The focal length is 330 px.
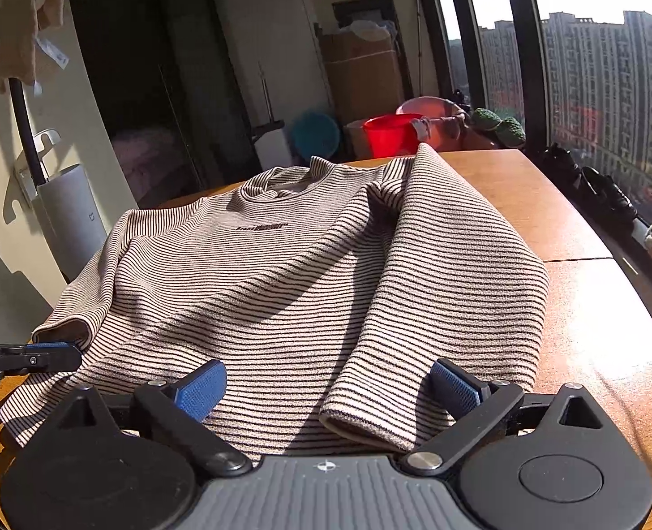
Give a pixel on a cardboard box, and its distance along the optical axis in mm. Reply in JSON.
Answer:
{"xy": [360, 73], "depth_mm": 1948}

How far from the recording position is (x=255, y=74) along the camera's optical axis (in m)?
2.197

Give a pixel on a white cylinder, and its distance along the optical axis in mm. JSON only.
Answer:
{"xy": [73, 216], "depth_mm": 497}

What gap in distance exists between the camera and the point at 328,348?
18.3 cm

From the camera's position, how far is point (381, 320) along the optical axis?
16.3 cm

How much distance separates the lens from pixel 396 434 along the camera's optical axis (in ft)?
0.388

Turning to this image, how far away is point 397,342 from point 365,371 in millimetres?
23

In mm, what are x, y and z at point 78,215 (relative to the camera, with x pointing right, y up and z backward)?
(-471, 103, -505)

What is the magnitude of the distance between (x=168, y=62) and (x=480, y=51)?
65.84 inches

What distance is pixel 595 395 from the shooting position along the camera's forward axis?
0.117m

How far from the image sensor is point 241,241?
315 mm

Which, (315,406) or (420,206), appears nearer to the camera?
(315,406)

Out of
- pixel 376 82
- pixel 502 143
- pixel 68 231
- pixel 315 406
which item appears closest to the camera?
pixel 315 406

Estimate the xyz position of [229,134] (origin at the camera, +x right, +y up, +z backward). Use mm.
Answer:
(-748, 1023, -2390)

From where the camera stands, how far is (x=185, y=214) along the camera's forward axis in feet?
1.325

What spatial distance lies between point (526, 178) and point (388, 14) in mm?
2401

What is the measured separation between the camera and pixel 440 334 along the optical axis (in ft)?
0.509

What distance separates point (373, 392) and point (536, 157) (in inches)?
51.73

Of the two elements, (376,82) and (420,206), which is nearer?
(420,206)

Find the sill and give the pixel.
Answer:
(639, 232)
